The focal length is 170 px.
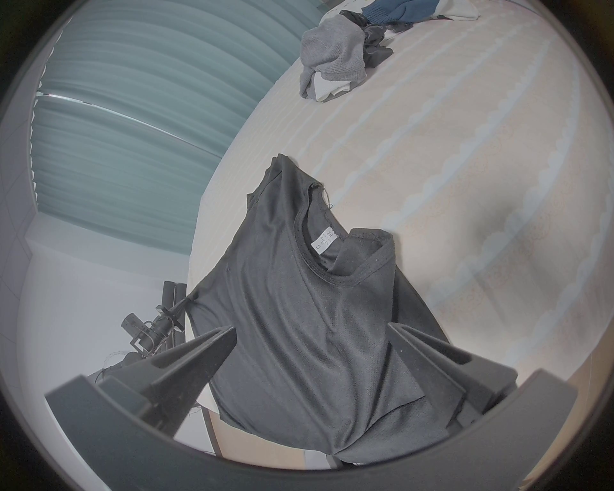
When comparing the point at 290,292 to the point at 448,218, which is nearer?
the point at 448,218

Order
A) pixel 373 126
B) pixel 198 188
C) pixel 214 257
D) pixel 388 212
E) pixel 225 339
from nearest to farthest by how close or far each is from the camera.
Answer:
pixel 225 339 → pixel 388 212 → pixel 373 126 → pixel 214 257 → pixel 198 188

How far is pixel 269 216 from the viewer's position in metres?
0.286

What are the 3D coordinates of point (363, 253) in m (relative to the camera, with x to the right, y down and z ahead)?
(0.050, 0.006, 0.139)

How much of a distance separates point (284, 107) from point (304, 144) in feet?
1.026

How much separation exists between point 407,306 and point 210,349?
140 millimetres

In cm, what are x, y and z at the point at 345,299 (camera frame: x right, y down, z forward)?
(3.7, 5.2, 15.2)

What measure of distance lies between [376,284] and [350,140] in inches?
7.84

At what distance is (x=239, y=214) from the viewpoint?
429 mm

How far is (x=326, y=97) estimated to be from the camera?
268 mm

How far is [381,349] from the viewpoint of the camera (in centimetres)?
11.5

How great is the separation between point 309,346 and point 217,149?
1.663 m

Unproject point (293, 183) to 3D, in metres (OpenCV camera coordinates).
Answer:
(-0.021, -0.102, 0.259)

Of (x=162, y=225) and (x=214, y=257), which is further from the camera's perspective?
(x=162, y=225)

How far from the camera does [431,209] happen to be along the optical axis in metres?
0.124

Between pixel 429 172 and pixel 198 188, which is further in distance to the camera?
pixel 198 188

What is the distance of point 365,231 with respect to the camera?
0.468ft

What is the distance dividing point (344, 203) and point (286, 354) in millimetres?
206

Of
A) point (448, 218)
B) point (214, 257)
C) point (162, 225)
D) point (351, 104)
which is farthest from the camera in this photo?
point (162, 225)

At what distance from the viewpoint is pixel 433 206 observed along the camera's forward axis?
0.123 m

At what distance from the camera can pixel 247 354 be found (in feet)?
0.821

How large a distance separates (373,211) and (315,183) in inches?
3.85

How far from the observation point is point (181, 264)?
208.3 cm
